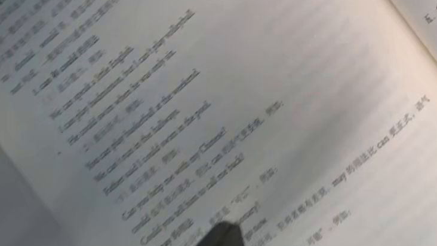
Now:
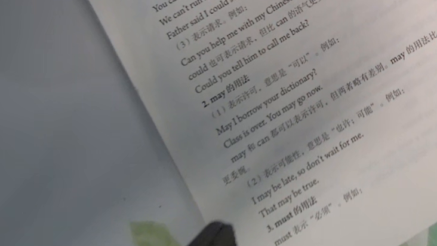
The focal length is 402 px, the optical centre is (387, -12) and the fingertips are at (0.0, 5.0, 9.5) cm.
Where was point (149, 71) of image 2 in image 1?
[92, 230]
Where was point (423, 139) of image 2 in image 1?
out of view
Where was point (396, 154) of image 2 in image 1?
out of view
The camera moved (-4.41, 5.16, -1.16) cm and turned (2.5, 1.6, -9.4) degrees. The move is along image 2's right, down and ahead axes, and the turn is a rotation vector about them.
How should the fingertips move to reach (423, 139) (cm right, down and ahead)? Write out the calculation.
Match in image 1: out of view, so can't triangulate
Depth by eye ≈ 18.9 cm
Right of the camera ≈ 1.7 cm
Down from the camera ≈ 6.6 cm
Offset = (right, down, depth) − fingertips = (1.7, 6.6, 18.9) − (0.0, 5.0, 9.5) = (1.7, 1.6, 9.4) cm
If I closed now, would that point be between the fingertips? no
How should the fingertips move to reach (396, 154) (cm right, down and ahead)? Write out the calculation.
Match in image 1: out of view, so can't triangulate
Depth by eye ≈ 18.8 cm
Right of the camera ≈ 0.4 cm
Down from the camera ≈ 7.2 cm
Offset = (right, down, depth) − fingertips = (0.4, 7.2, 18.8) − (0.0, 5.0, 9.5) = (0.4, 2.2, 9.3) cm
If I closed now, would that point be between the fingertips? no
